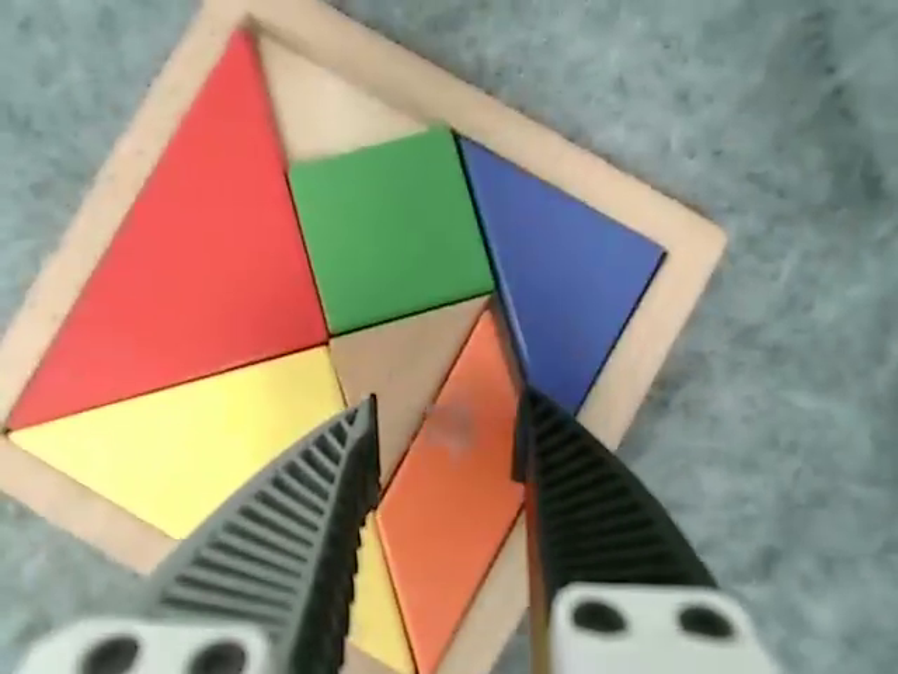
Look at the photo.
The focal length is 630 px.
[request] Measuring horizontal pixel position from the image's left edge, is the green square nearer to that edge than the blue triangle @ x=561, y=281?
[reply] Yes.
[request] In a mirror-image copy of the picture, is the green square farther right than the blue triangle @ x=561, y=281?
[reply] Yes.
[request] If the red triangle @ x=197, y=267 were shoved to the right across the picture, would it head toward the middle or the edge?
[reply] The middle.
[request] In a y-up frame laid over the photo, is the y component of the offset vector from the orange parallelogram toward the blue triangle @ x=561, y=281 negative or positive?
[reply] Positive.
